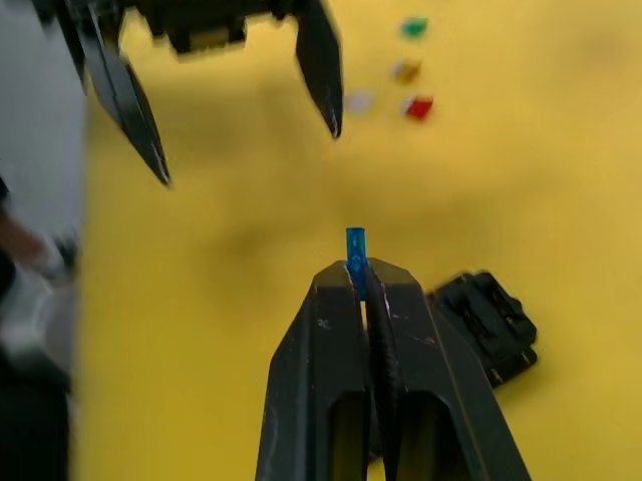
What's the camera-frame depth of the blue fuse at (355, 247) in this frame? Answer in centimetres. 10.1 cm
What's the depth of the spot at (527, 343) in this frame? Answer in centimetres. 17.4 cm
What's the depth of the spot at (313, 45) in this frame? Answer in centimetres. 18.1 cm
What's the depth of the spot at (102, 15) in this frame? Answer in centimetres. 15.6 cm
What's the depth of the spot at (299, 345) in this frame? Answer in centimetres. 6.7 cm
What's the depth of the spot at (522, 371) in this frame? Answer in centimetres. 17.5 cm
